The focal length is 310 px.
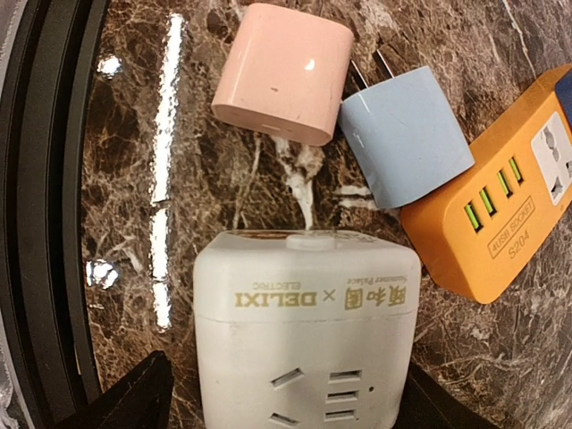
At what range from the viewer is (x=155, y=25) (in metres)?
0.112

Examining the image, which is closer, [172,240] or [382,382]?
[382,382]

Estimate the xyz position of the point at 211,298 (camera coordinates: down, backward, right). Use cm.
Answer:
(1.8, -6.4, -1.4)

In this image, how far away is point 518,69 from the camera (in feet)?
0.419

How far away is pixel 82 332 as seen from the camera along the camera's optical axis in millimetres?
115

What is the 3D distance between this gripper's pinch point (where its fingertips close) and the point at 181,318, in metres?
0.048

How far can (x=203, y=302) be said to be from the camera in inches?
2.55

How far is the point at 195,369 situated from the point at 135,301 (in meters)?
0.040

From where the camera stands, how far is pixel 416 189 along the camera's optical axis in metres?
0.097

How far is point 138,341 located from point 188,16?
0.146 metres

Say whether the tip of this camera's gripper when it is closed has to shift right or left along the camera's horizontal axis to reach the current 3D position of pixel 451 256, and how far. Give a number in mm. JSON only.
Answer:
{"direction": "right", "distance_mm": 62}

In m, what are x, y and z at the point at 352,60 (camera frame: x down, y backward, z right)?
(-0.068, -0.120, 0.033)

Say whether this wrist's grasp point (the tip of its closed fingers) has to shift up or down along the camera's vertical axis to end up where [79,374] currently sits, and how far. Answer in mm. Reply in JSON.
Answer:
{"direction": "down", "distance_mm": 28}

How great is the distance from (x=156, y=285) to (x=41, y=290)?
0.062m

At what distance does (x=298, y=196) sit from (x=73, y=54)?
125 mm

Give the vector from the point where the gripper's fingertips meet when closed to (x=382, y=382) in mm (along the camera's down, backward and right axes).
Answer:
(-10, 27, 26)

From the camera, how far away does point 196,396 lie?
0.121 meters

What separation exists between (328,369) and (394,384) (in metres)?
0.021

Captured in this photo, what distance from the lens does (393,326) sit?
6.6 centimetres

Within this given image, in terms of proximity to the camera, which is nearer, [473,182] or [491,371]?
[473,182]

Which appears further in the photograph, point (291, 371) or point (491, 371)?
point (491, 371)

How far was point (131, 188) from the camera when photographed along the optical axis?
4.52 inches

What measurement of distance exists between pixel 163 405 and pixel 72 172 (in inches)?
3.93

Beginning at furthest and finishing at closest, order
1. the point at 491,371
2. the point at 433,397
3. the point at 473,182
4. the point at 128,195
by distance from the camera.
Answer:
the point at 491,371 → the point at 128,195 → the point at 473,182 → the point at 433,397

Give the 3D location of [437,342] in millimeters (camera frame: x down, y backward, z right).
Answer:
(64, -130, 80)

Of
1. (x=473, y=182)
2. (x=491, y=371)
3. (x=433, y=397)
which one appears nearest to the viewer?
(x=433, y=397)

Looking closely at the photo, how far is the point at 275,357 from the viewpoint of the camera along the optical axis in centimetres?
6.4
